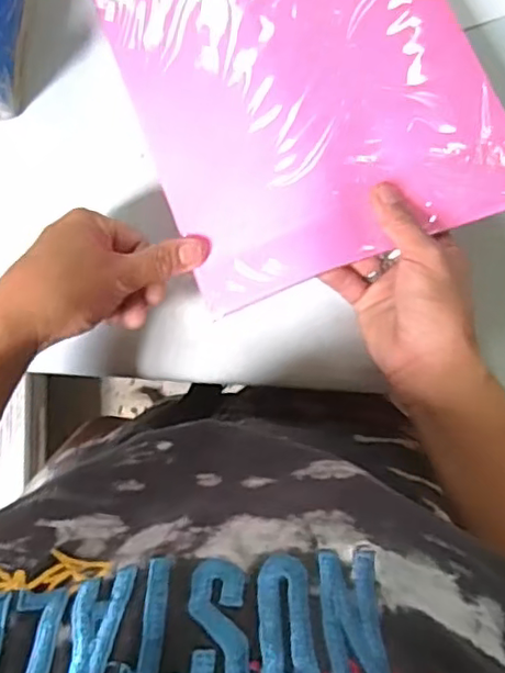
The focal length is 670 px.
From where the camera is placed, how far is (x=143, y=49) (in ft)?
1.399

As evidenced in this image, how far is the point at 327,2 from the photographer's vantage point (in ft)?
1.372

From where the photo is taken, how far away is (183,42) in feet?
1.391

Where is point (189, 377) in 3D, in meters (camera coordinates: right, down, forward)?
(-0.042, 0.026, 0.447)

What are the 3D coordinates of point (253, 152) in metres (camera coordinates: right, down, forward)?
(0.000, -0.113, 0.404)

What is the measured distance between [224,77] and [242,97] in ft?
0.060

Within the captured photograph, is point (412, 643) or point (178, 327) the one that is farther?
point (178, 327)

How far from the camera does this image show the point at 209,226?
40.0 cm

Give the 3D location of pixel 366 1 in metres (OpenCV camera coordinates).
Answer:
(0.073, -0.216, 0.417)

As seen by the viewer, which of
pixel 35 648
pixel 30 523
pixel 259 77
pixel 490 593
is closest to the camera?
pixel 35 648

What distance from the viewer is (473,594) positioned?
8.97 inches

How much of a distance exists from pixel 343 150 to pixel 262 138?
0.050 meters

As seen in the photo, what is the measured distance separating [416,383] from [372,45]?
21.5 centimetres

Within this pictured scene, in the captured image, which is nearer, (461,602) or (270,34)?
(461,602)

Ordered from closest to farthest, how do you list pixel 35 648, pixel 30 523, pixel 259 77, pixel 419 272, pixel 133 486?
pixel 35 648 → pixel 30 523 → pixel 133 486 → pixel 419 272 → pixel 259 77

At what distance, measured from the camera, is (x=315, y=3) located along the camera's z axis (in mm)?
419

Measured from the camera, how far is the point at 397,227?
37.4 centimetres

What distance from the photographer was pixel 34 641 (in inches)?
8.11

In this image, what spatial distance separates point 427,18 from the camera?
41.4 centimetres

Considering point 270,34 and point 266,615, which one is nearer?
point 266,615

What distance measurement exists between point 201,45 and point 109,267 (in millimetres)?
166

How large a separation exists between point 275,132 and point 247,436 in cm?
18.7

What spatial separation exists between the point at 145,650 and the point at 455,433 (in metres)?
0.206
